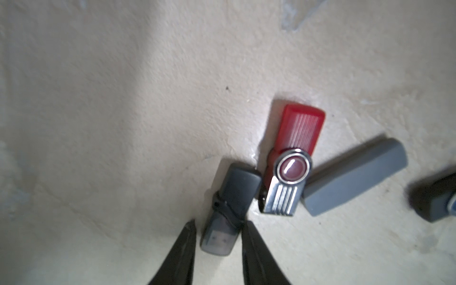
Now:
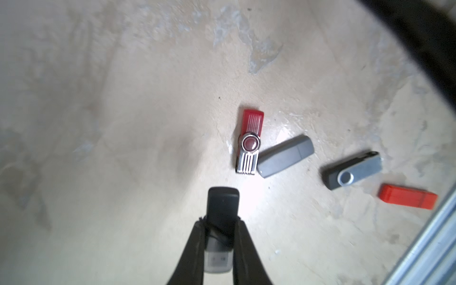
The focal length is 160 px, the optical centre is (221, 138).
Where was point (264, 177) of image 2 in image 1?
[315, 214]
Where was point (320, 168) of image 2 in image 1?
[409, 186]
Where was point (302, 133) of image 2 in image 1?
[382, 134]
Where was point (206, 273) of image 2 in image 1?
on the gripper
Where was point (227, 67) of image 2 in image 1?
[238, 24]
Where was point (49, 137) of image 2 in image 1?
out of view
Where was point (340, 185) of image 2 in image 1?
[448, 214]
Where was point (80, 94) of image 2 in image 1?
out of view
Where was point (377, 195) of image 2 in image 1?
out of view
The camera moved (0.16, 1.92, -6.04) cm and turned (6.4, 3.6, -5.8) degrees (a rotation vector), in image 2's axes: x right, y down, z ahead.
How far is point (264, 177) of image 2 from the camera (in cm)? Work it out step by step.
Same point in image 1: (315, 214)
Lens distortion: small
Without the rotation = (315, 214) rotated by (-6.4, -3.6, 5.8) degrees = (298, 243)
Shift in y = 243 - 177 = 66 px
Pixels from centre = 243 - 138 = 105 px
Depth = (focal length * move down - pixels from centre * move ahead) / shift = (160 * 1.92 - 105 * (-6.04)) / 66 = (307.2 - (-634.2)) / 66 = 941.4 / 66 = 14.3 cm
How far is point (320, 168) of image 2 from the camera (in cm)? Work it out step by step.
Same point in image 1: (409, 186)
Lens distortion: small
Without the rotation = (409, 186) rotated by (-6.4, -3.6, 5.8) degrees = (388, 220)
Shift in x = 388 - 320 = 68 px
Pixels from centre = 388 - 221 = 167 px
Depth = (focal length * move right - pixels from centre * move ahead) / shift = (160 * 0.16 - 167 * (-6.04)) / 68 = (25.6 - (-1008.68)) / 68 = 1034.28 / 68 = 15.2 cm
